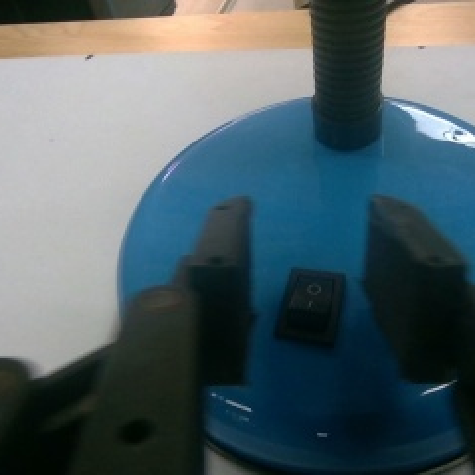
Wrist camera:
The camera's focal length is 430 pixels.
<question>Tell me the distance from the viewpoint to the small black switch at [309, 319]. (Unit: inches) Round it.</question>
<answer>4</answer>
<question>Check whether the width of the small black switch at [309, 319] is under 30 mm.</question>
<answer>yep</answer>
